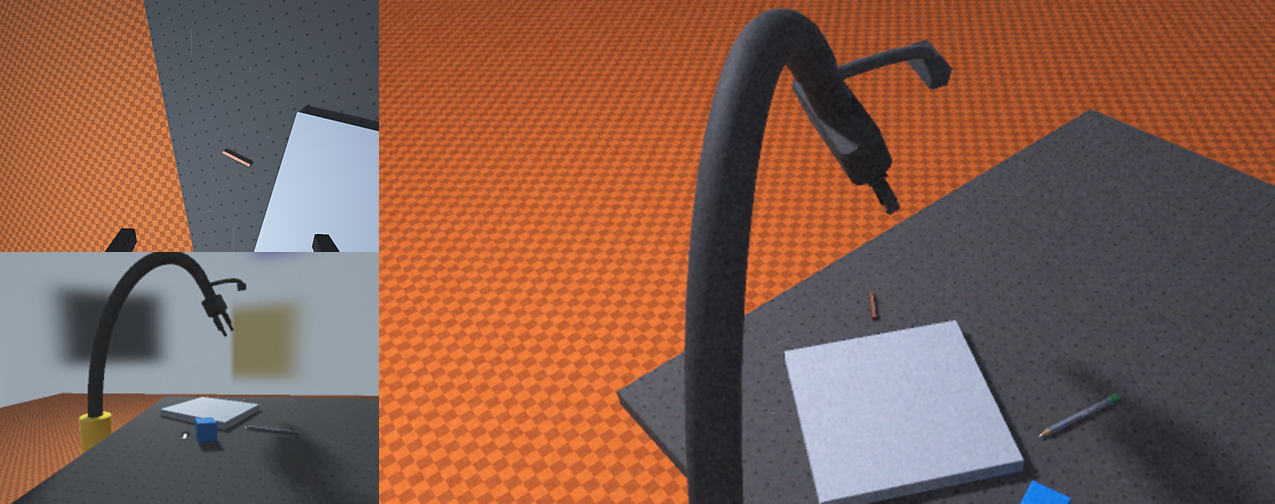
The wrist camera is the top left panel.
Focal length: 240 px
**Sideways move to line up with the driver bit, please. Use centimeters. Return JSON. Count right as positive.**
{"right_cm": 1.7}

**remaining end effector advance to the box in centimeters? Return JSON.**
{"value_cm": 17.7}

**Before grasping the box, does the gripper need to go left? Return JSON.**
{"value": false}

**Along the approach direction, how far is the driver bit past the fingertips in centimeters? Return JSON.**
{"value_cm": 25.8}

